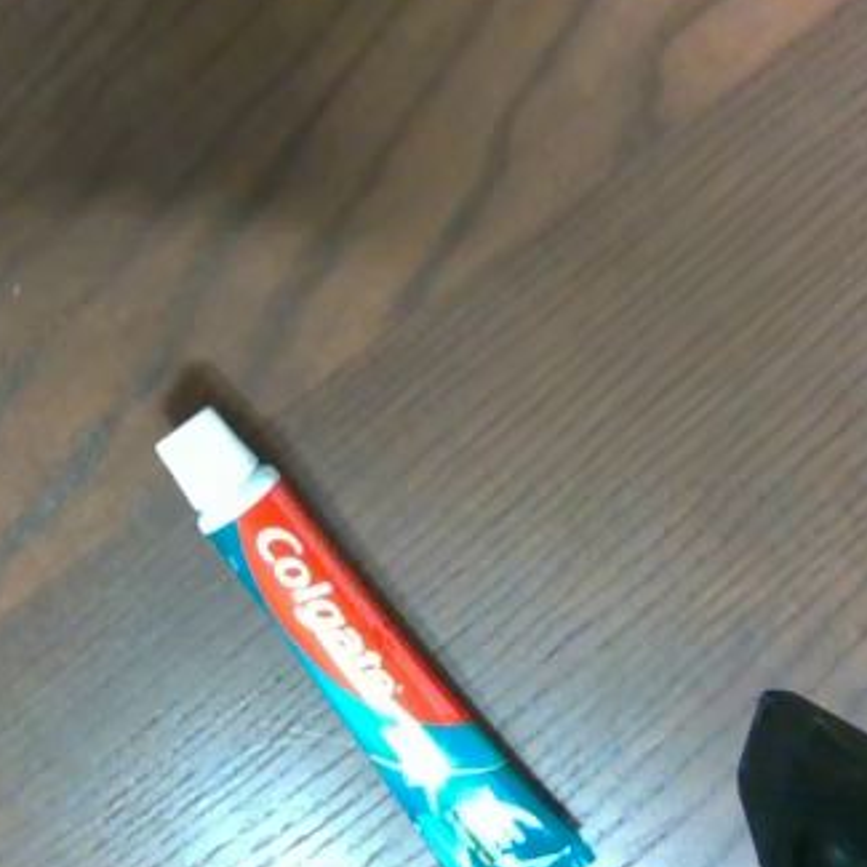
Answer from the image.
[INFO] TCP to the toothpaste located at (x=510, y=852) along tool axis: 3.0 in
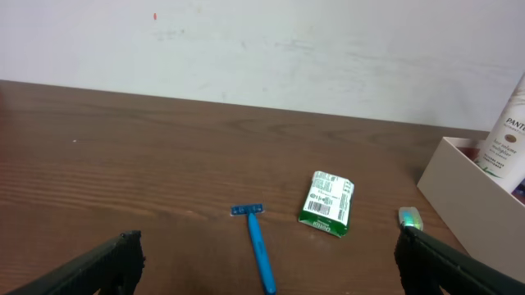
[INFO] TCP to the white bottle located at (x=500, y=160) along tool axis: 7.8 in
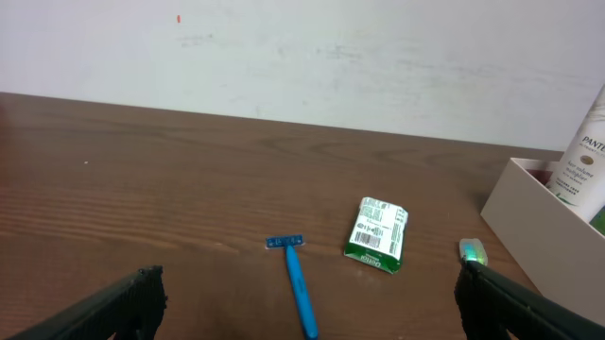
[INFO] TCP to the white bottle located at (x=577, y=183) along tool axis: 7.8 in
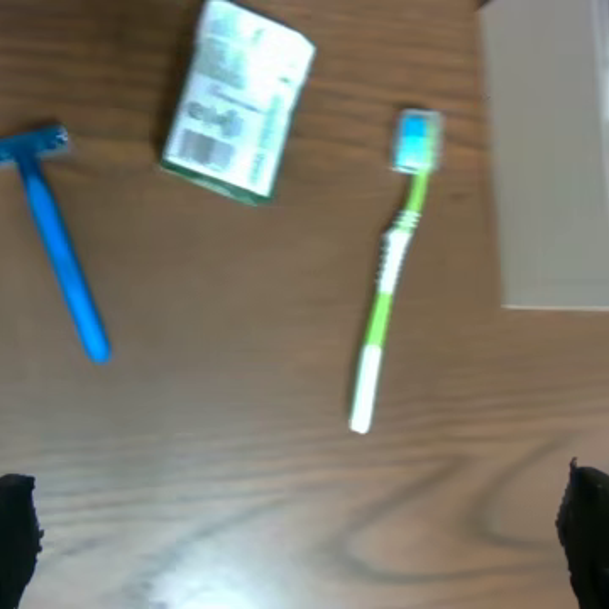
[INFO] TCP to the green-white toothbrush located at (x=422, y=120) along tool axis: 10.4 in
